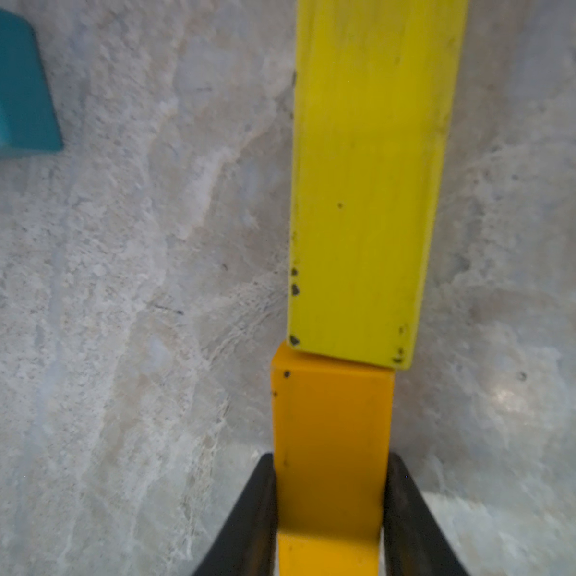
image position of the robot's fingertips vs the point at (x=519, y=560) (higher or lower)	Higher.
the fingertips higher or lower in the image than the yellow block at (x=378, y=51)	Lower.
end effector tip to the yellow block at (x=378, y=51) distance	9.8 centimetres.
